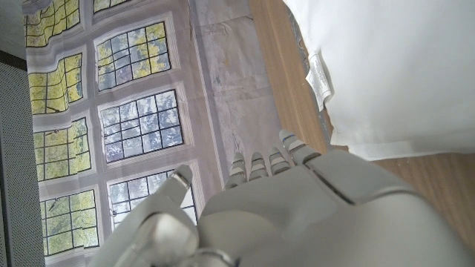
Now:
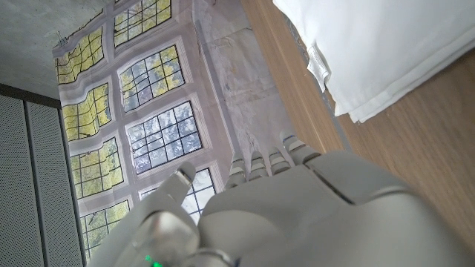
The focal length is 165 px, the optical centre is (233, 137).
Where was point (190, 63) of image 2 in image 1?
[179, 46]
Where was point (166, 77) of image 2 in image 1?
[150, 58]
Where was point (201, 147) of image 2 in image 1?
[182, 143]
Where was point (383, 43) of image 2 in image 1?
[418, 75]
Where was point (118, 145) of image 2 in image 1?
[88, 127]
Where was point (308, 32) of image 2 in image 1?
[312, 35]
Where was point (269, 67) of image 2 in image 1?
[266, 65]
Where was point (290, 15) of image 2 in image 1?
[294, 10]
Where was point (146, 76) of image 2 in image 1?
[127, 52]
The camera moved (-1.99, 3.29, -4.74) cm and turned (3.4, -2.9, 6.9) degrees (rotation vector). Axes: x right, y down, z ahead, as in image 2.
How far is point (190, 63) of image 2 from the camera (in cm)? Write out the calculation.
Match in image 1: (179, 46)
Lens distortion: small, but non-square pixels can throw off triangulation
Estimated depth ≈ 62.0 cm
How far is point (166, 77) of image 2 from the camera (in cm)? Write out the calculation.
Match in image 1: (150, 58)
Lens distortion: small, but non-square pixels can throw off triangulation
Estimated depth ≈ 62.9 cm
